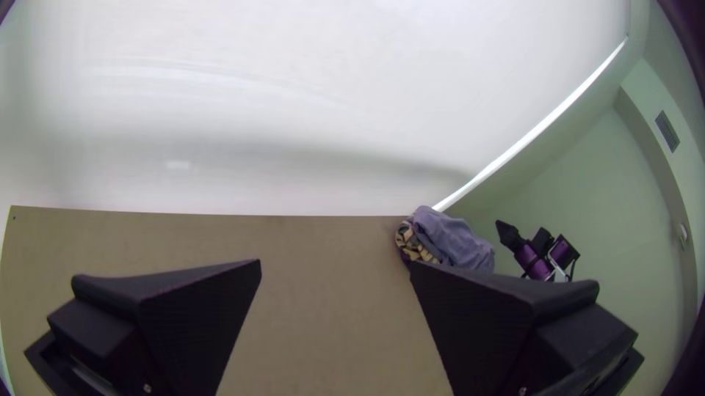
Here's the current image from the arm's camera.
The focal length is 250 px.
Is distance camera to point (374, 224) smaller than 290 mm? no
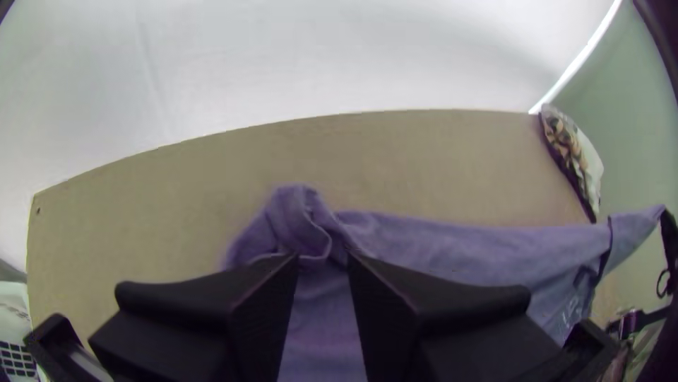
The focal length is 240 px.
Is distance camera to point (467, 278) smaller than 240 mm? yes
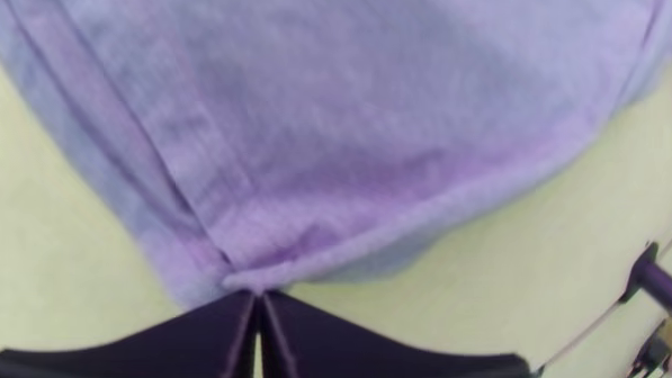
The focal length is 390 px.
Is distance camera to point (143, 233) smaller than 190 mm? yes
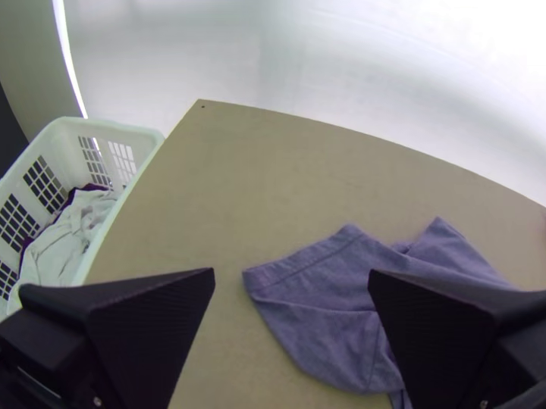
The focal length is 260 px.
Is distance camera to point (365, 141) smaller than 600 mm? yes
